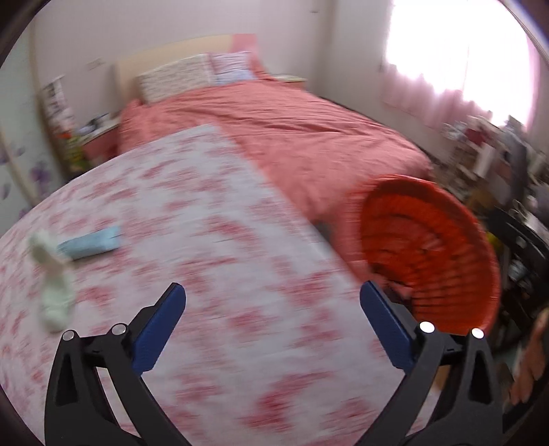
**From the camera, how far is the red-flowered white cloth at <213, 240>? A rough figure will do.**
Looks like 21 centimetres.

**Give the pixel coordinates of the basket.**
<429, 260>

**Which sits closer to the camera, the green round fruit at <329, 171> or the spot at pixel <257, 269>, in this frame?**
This image doesn't seem to have a green round fruit in it.

